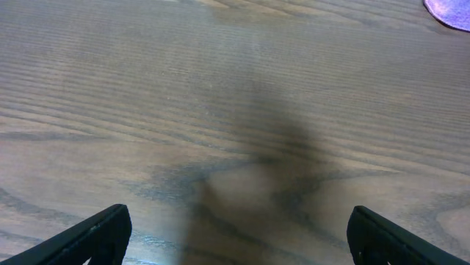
<question>how much do we translate the arm in the plane normal to the approach direction to target the lavender cloth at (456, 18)
Measure in centimetres.</question>
<answer>26.5 centimeters to the right; 7.0 centimeters up.</answer>
<question>Give me the range from the camera to the lavender cloth. Measure in centimetres.</question>
<answer>Roughly 28.6 centimeters.</answer>
